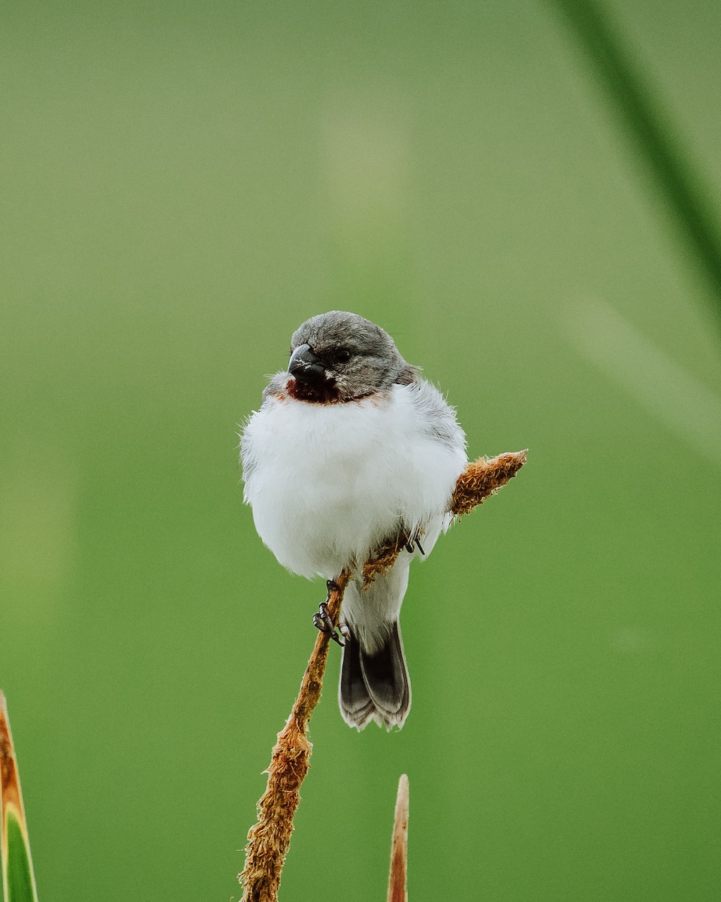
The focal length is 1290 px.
Please tell me the depth of the small bird at pixel column 352, row 487 as seen from the camera. [cm] 28.4 cm.
Estimate depth: pixel column 367, row 641. [cm] 32.2 cm.
How far apart, point to point, are the small bird at pixel column 352, row 487 and pixel column 367, row 641? [cm] 5.5 cm.
Where along the depth axis is pixel column 341, row 424, counting from the camera? [cm] 28.2 cm.
Pixel column 408, row 404 and pixel column 368, row 547: distance? [cm] 3.4 cm.
Estimate the distance from the camera to pixel column 368, row 547. [cm] 29.6 cm.
How far off is pixel column 408, row 404 from whoever took this picture? [cm] 29.3 cm.
